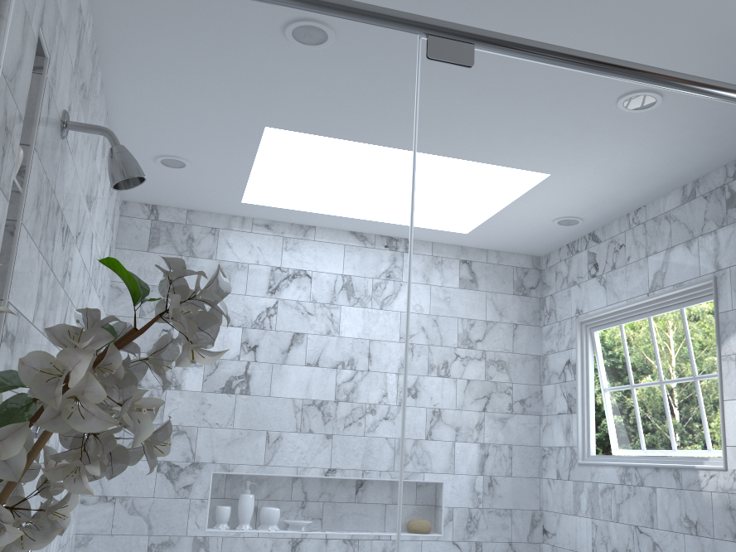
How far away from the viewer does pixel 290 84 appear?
5.80m

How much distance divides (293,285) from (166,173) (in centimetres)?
143

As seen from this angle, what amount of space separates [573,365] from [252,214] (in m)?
3.01

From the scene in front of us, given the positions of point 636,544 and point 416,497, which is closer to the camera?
point 636,544

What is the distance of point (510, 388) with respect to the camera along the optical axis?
19.1 ft

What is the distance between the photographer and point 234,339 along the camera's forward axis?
5948 mm

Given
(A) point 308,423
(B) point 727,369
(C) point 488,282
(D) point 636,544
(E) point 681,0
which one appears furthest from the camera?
(C) point 488,282

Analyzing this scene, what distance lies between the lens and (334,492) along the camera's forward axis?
533 cm

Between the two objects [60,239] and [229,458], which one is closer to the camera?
[60,239]

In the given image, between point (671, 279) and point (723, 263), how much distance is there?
374 millimetres

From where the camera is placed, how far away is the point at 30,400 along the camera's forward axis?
0.71 meters

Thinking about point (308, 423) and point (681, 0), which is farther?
point (308, 423)

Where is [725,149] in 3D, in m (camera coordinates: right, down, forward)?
(2.76, -0.97, 5.61)

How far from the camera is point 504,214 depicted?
6.18 m

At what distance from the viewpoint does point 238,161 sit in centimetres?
612

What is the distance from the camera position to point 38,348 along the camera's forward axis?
4.56m

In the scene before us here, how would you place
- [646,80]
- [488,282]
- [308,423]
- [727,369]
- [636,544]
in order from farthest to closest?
[488,282] > [308,423] > [727,369] > [636,544] > [646,80]

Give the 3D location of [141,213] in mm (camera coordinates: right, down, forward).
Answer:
(-1970, -544, 6450)

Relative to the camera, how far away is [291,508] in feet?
17.3

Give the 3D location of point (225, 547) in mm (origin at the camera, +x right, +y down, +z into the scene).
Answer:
(-971, 1845, 5005)

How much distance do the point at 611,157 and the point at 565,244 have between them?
3.05 feet

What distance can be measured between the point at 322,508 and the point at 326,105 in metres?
3.07

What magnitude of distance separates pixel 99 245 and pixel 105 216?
0.30 m
